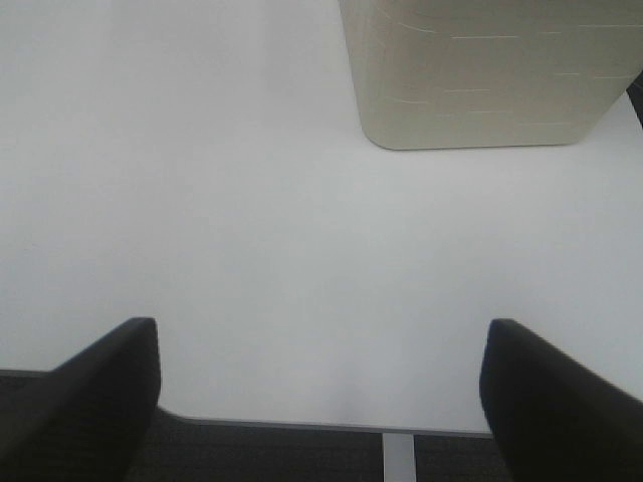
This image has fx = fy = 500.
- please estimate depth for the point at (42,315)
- Maybe 0.365 m.
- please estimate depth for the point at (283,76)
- Maybe 0.506 m.
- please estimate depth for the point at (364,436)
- Maybe 0.338 m.
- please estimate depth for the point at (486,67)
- Maybe 0.362 m.
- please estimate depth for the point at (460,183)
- Maybe 0.440 m.
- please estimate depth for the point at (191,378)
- Maybe 0.343 m.
